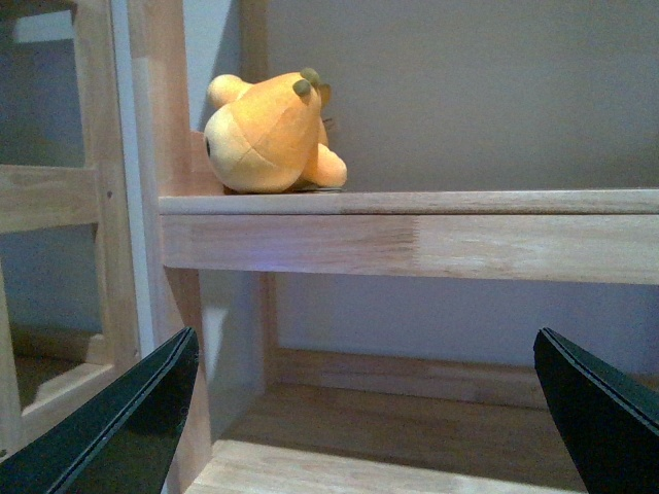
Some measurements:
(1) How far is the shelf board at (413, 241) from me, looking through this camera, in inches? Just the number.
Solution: 10.9
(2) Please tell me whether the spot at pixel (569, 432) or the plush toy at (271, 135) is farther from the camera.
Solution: plush toy at (271, 135)
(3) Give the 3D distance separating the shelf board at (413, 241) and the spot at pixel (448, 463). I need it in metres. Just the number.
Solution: 0.350
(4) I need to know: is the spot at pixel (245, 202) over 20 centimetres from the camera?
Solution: yes
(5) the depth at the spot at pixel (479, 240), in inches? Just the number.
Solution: 10.5
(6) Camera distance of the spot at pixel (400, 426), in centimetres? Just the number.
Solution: 57.1
